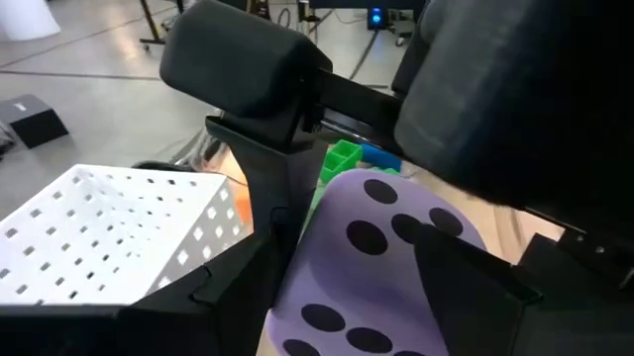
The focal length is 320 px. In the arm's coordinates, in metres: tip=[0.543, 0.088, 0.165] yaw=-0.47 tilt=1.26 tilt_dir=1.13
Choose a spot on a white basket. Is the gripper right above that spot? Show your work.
White basket: pixel (120, 227)
Spot straight below the gripper: (350, 257)
Gap right in the picture ≈ -0.220 m
Gap up in the picture ≈ 0.146 m
Picture right, in the arm's axes = (cos(yaw), sin(yaw)) = (cos(-0.47), sin(-0.47)) = (0.892, -0.453)
Picture up, in the arm's axes = (-sin(yaw), cos(yaw)) = (0.453, 0.892)
Move = gap right * picture right + gap up * picture up = -0.220 * (0.892, -0.453) + 0.146 * (0.453, 0.892) = (-0.130, 0.230) m
New position = tip + move = (0.543, 0.088) + (-0.130, 0.230) = (0.413, 0.318) m
Distance to move = sqrt((-0.130)^2 + 0.230^2) = 0.264 m
Lined up (within 0.02 m)? 0.264 >= 0.02, so no
